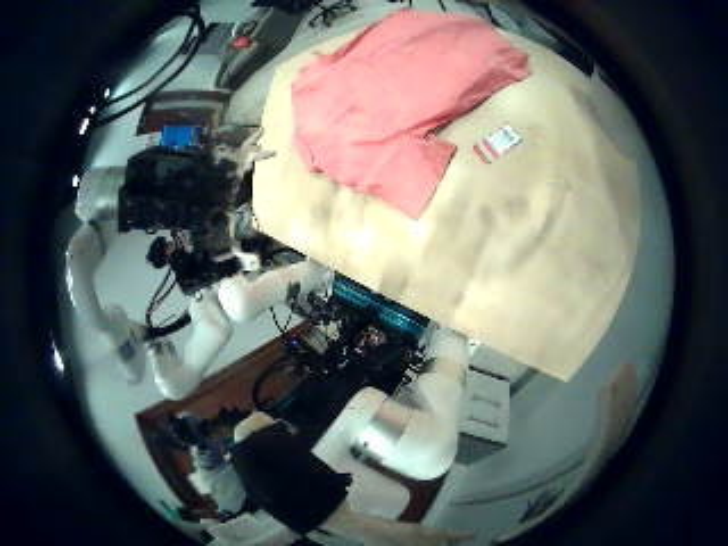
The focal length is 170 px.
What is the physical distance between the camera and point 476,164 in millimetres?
231

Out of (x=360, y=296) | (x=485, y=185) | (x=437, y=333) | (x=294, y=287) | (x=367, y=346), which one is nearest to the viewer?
(x=485, y=185)

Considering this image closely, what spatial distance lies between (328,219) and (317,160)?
6.64 inches

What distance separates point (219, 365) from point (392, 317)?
1837 millimetres

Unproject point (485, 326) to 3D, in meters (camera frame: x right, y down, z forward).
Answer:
(0.261, 0.119, 0.290)

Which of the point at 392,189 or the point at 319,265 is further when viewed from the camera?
the point at 319,265

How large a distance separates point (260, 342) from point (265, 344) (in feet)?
0.198

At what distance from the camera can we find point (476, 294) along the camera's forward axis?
0.291 m

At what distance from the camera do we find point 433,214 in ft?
0.993

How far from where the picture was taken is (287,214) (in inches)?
21.47

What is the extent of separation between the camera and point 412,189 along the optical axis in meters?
0.308

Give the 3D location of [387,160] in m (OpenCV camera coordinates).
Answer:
(0.060, -0.223, 0.314)

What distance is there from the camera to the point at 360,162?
0.351m

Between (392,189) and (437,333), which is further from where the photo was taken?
(437,333)

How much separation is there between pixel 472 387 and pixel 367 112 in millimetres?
1435

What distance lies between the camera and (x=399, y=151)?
0.297 m

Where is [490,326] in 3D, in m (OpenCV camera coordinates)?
(0.269, 0.118, 0.285)

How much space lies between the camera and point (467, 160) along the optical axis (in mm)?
237

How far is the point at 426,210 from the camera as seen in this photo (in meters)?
0.308

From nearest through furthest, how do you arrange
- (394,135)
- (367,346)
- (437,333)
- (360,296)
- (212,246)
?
1. (212,246)
2. (394,135)
3. (437,333)
4. (360,296)
5. (367,346)

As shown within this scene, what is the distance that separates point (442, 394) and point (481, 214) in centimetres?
30.4

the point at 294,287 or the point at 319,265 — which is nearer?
the point at 294,287

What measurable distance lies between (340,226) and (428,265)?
0.783ft
